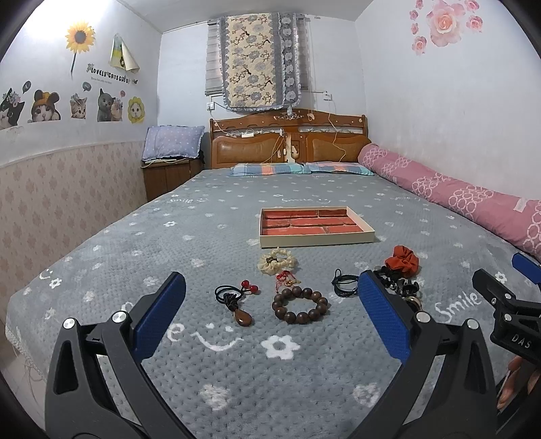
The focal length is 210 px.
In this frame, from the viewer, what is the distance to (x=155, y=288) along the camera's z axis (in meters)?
0.365

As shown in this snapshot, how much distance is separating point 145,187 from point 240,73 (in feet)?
5.376

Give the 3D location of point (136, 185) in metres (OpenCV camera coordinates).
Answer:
(-1.390, -0.310, 1.829)

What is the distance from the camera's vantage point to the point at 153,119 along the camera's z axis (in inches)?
80.86

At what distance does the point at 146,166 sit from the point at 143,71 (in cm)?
116.5

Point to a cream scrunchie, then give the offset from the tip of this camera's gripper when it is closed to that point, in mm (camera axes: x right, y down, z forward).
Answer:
(277, 262), offset (16, 67, 307)

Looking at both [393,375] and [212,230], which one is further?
[212,230]

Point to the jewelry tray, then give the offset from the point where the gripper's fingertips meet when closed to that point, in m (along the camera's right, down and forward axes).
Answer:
(316,225), offset (0.152, 0.000, 0.549)

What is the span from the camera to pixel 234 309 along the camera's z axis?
32.7 cm

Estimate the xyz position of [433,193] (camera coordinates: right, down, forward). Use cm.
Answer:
(92.4, -12.4, 91.6)

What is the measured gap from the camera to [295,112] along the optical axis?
210.9 cm

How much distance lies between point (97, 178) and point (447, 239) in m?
2.171

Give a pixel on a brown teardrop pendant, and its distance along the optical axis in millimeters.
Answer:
(243, 318), 303 millimeters

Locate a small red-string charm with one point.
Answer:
(286,279)

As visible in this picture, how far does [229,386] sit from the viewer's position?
7.34 inches

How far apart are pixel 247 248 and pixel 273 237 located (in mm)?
76

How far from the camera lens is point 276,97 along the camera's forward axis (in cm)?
200.0

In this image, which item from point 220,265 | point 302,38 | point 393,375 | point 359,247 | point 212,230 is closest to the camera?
point 393,375

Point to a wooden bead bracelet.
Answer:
(300,305)

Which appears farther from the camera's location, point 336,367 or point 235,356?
point 235,356

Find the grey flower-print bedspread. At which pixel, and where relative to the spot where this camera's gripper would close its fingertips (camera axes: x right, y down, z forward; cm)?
[169, 243], offset (-29.4, 4.8, 42.6)

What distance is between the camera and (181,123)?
217.2 centimetres

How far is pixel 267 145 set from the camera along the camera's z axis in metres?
2.102
